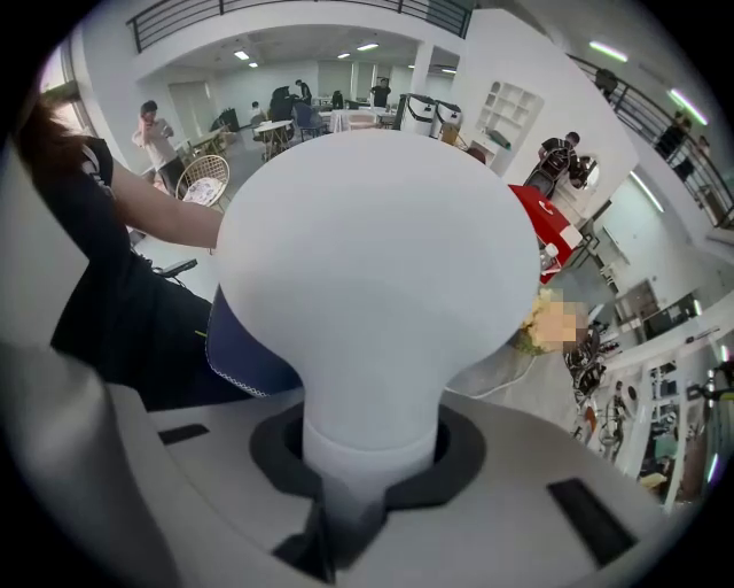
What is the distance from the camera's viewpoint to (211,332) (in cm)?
27.6

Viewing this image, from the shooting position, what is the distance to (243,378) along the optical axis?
306 mm

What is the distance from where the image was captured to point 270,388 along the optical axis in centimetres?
33.5

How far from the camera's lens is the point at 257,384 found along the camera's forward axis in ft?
1.05

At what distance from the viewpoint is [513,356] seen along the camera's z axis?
39.9cm

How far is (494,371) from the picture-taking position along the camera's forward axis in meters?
0.37

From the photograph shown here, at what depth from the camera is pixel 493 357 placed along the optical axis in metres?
0.39

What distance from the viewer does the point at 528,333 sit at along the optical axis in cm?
31.0
